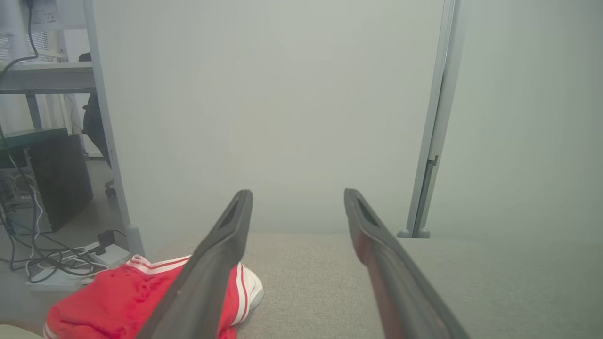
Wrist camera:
**If I drew a straight line from the surface at <97, 242> to the surface at <452, 254>, how long would it be? Use a full sentence.**
Between the surface at <97, 242> and the surface at <452, 254>, the distance is 56.5 in.

**The surface at <129, 240> and the surface at <547, 273>: distance? Use a full sentence.**
The distance from the surface at <129, 240> to the surface at <547, 273> is 45.2 in.

**Say which is more distant from the camera: the surface at <58, 195> or the surface at <452, 254>. Use a full sentence.**
Between the surface at <58, 195> and the surface at <452, 254>, the more distant from the lens is the surface at <58, 195>.

**Which has the larger distance to the camera, the surface at <539, 284> or the surface at <444, 155>? Use a full sentence.**
Of the surface at <539, 284> and the surface at <444, 155>, the one farther from the camera is the surface at <444, 155>.

